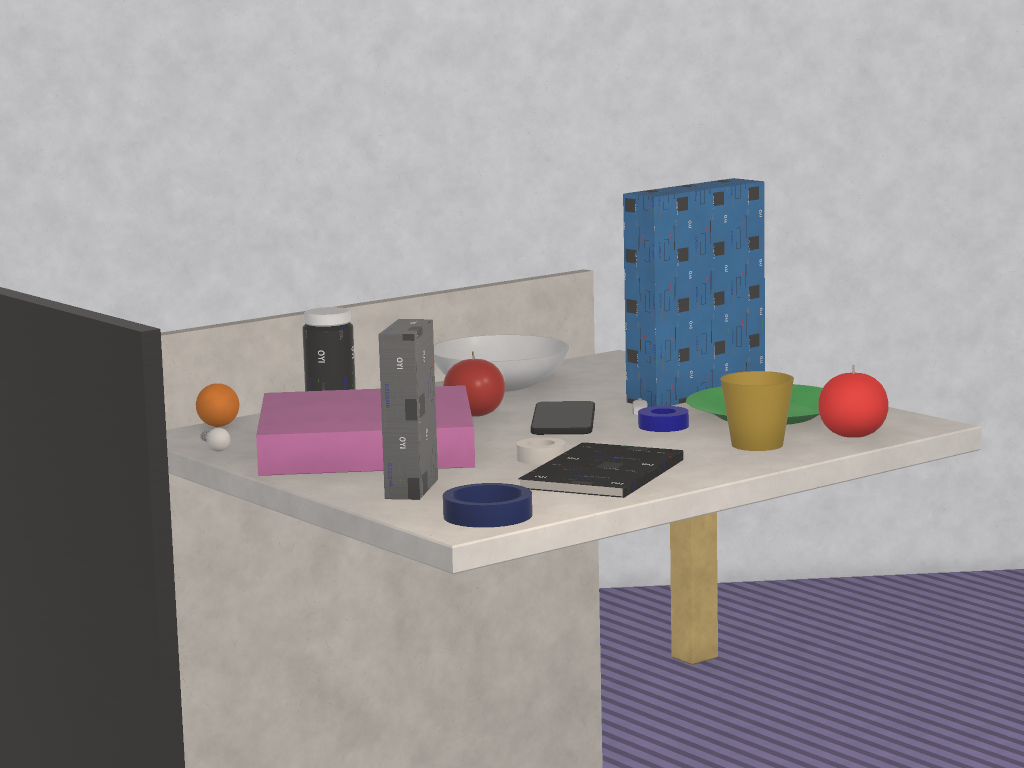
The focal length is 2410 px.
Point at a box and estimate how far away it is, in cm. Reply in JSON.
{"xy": [693, 287], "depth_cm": 305.8}
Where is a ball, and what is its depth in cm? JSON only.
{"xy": [217, 405], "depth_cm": 297.9}
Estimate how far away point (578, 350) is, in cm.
347.9
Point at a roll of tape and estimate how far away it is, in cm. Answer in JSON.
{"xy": [487, 505], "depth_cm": 250.3}
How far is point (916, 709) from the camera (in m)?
4.565
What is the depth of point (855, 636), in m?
5.009
